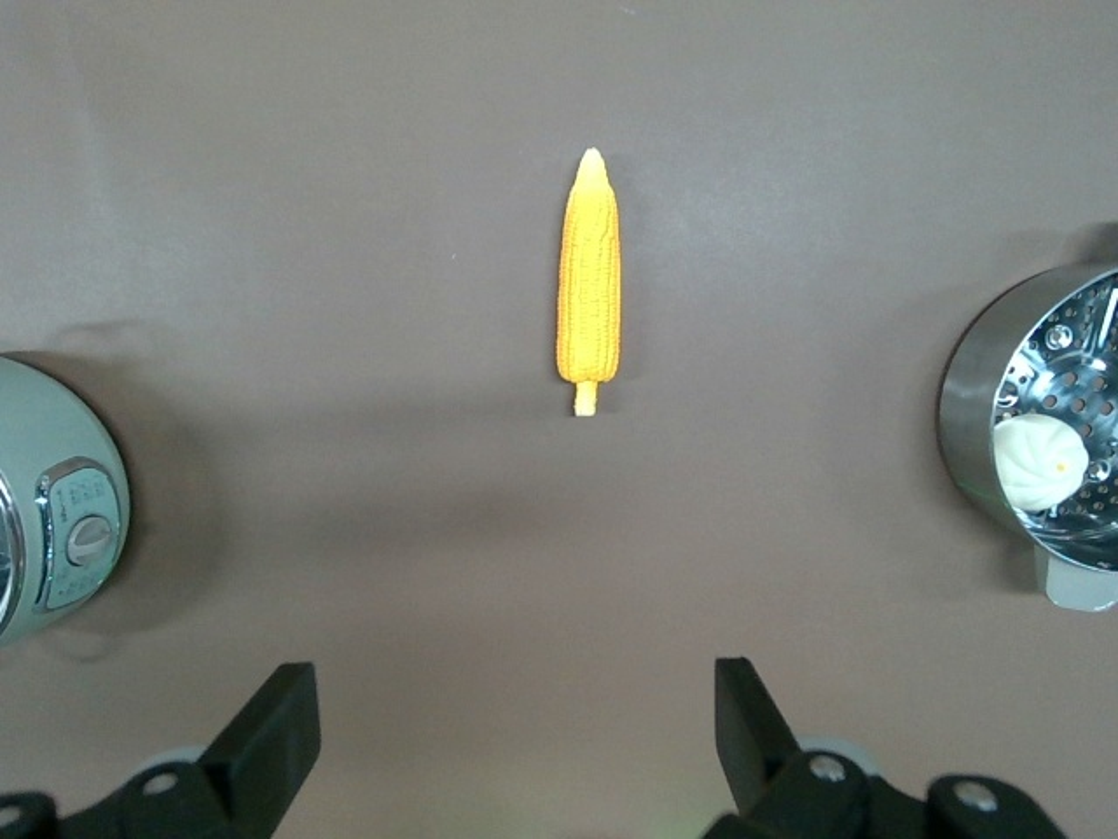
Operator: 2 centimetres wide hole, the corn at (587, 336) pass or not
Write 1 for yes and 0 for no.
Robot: 0
